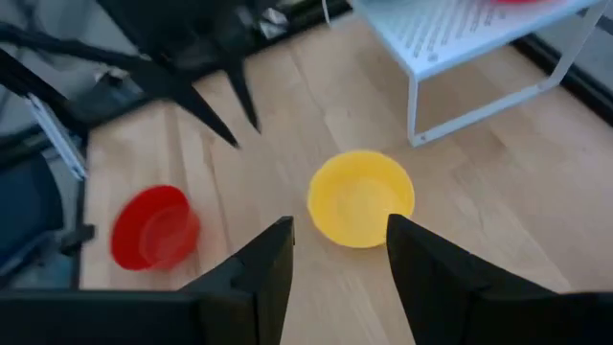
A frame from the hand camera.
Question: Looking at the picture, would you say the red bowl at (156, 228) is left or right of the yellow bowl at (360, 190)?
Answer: Left

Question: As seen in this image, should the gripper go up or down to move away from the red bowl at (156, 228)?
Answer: Up

